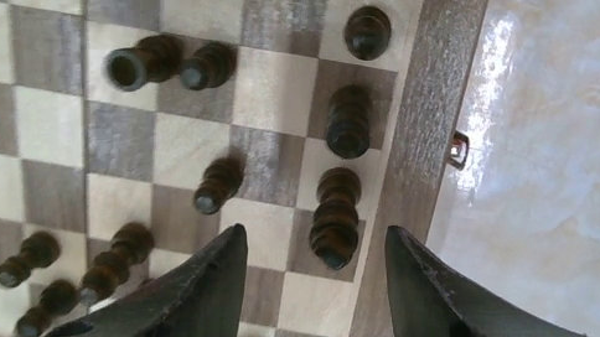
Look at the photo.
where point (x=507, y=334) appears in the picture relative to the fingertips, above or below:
below
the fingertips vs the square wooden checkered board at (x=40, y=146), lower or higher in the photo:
lower
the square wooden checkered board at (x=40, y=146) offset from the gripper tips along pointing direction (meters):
0.055
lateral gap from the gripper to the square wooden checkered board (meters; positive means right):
-0.114
